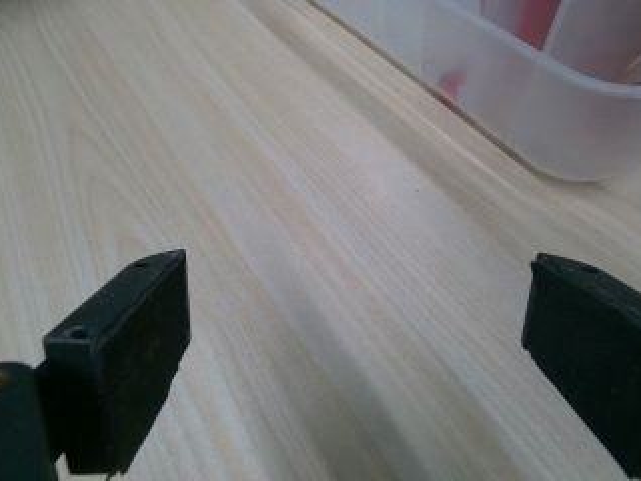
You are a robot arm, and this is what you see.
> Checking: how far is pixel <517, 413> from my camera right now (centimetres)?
12.4 centimetres.
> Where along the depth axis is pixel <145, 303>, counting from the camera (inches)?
Depth: 2.9 inches.
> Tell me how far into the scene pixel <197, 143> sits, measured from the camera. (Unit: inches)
About 7.9 inches.
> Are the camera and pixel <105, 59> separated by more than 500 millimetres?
No
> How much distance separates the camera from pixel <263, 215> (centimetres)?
Around 17.4 centimetres.
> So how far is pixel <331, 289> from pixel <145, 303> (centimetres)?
That's roughly 8.6 centimetres.
